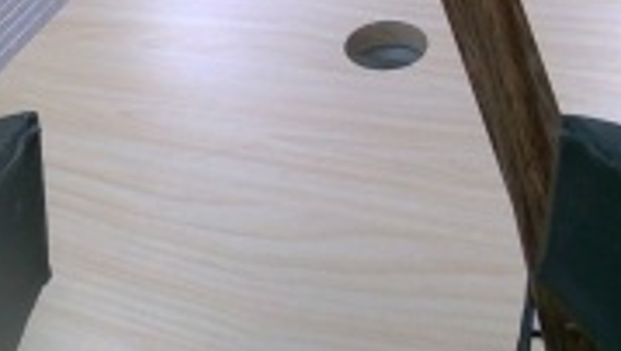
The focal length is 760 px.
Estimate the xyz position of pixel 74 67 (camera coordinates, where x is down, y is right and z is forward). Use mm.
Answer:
(-71, -155, 480)

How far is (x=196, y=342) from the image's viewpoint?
329mm

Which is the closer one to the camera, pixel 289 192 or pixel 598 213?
pixel 598 213

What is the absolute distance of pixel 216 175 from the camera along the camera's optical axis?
397 mm

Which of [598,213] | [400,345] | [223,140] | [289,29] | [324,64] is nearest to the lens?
[598,213]

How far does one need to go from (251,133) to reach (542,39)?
17.8 centimetres

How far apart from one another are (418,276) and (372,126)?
9.9cm

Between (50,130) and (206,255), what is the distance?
145mm

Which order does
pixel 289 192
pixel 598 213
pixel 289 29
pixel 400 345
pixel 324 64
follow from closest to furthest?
1. pixel 598 213
2. pixel 400 345
3. pixel 289 192
4. pixel 324 64
5. pixel 289 29

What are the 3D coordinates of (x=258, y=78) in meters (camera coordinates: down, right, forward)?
(-0.059, -0.032, 0.451)

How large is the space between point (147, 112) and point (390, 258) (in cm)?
17.6

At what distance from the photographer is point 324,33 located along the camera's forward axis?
1.559 ft

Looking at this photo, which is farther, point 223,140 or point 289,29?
point 289,29

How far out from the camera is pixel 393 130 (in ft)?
1.337

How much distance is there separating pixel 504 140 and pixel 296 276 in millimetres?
192

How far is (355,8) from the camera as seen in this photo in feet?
1.606

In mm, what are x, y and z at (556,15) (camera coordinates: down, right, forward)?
(-96, 146, 461)

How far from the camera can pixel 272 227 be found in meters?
0.370

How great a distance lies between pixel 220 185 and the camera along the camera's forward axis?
392 millimetres

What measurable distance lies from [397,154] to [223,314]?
123 millimetres

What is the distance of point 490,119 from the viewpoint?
6.91 inches

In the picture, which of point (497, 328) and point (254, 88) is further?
point (254, 88)

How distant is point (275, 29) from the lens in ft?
1.592
